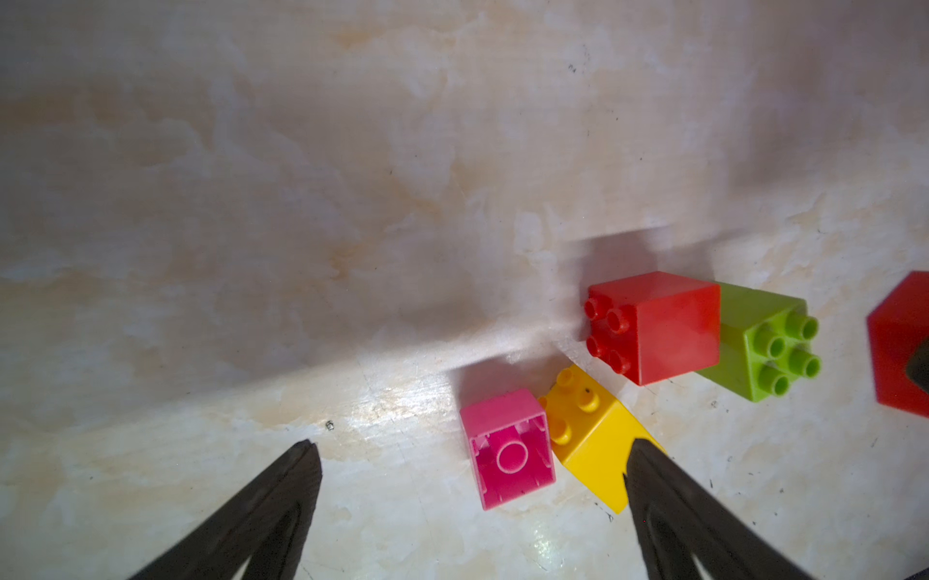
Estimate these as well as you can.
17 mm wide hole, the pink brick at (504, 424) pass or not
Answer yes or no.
No.

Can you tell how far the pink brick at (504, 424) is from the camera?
125 mm.

